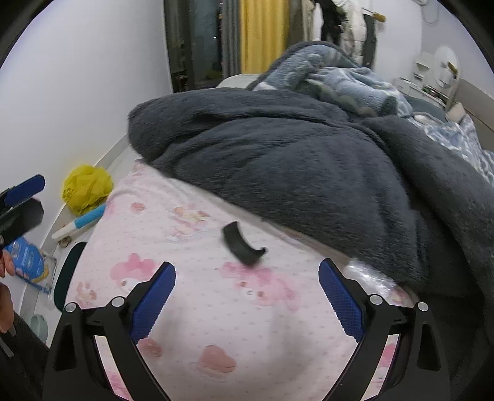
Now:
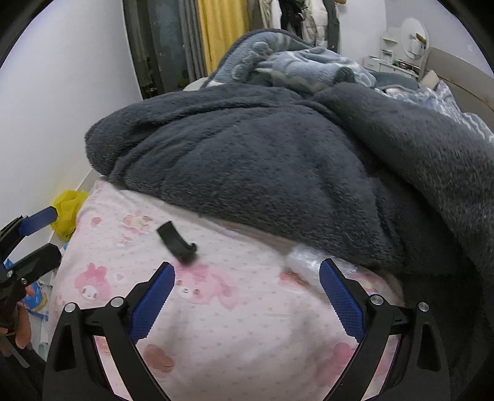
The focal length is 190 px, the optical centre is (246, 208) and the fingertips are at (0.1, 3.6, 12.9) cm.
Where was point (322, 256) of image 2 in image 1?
[371, 270]
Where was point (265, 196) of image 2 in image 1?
[337, 214]
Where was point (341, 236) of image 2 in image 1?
[388, 255]
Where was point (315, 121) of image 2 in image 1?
[375, 150]
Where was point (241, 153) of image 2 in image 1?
[317, 169]
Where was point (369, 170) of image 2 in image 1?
[412, 203]
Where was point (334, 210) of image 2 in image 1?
[387, 234]
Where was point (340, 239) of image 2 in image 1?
[387, 258]
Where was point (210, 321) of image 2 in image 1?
[274, 323]
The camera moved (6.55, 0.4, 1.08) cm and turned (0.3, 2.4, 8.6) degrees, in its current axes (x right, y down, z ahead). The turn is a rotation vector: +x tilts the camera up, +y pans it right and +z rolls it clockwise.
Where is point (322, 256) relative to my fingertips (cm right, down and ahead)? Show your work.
Same point in image 1: (371, 270)
Lens distortion: too large to triangulate
Estimated depth ≈ 14.8 cm
Right of the camera ≈ 6.4 cm
Down from the camera ≈ 4.0 cm
From the fingertips = (right, down, depth) − fingertips = (6.4, 4.0, 14.8) − (0.1, 3.6, 12.9) = (6.3, 0.4, 1.9) cm
Is that point where the fingertips would close? no
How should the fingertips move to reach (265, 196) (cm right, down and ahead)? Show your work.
Same point in image 1: (337, 214)
Lens distortion: too large to triangulate
Estimated depth ≈ 16.4 cm
Right of the camera = (x − centre x) × depth ÷ focal length = (265 − 246) × 16.4 ÷ 190 = 1.6 cm
Down from the camera = (y − centre y) × depth ÷ focal length = (196 − 208) × 16.4 ÷ 190 = -1.0 cm
From the fingertips = (right, down, depth) − fingertips = (1.6, -1.0, 16.4) − (0.1, 3.6, 12.9) = (1.5, -4.6, 3.5) cm
Is that point where the fingertips would close? no
